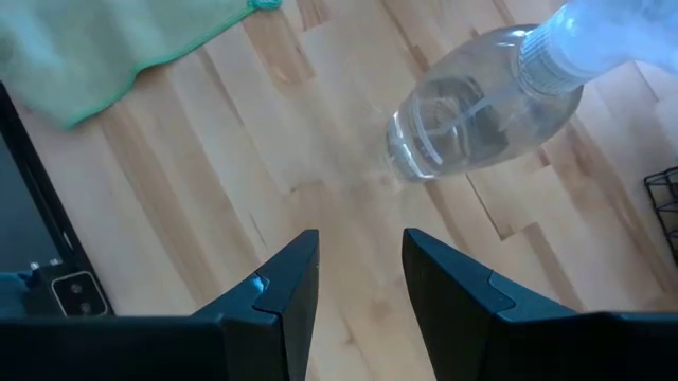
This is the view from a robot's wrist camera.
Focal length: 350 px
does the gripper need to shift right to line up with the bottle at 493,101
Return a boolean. true
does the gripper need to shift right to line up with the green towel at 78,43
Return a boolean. false
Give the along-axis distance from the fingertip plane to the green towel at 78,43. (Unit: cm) 25.0 centimeters
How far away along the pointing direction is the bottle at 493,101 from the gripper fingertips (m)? 0.082 meters
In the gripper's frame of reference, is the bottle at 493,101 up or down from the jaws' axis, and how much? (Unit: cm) up: 3.6 centimeters
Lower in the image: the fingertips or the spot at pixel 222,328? the spot at pixel 222,328
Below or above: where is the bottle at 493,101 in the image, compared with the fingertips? above
